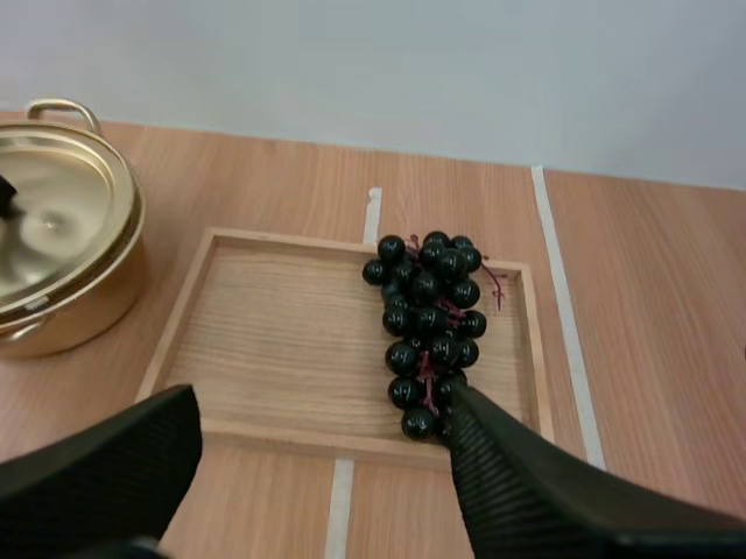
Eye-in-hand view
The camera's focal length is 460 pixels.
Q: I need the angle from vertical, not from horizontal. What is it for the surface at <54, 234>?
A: 81°
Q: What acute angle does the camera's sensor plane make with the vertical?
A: 54°
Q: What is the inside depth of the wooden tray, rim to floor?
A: 1.6cm
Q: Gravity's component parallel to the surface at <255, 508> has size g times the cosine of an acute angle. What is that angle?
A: 90°
